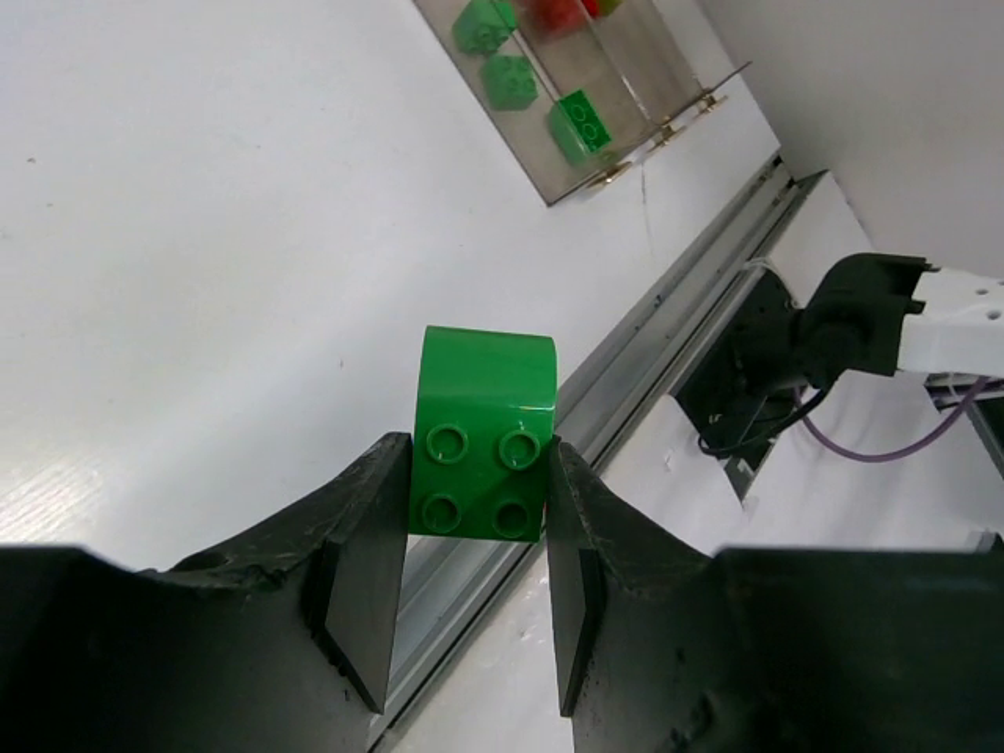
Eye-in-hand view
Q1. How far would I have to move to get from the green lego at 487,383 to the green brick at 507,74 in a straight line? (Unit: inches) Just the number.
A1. 14.7

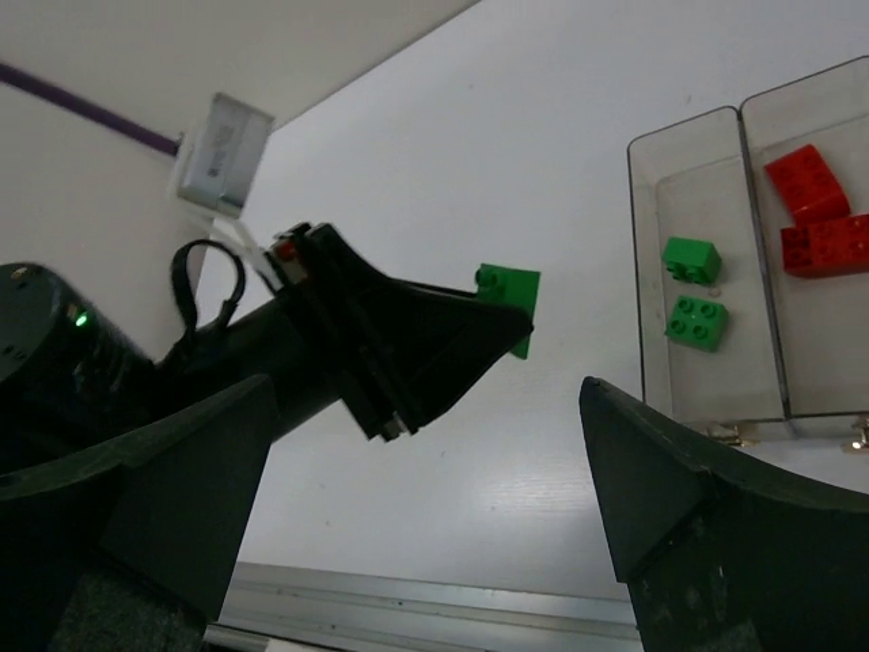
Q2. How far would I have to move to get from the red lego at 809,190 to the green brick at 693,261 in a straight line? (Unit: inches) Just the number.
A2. 3.5

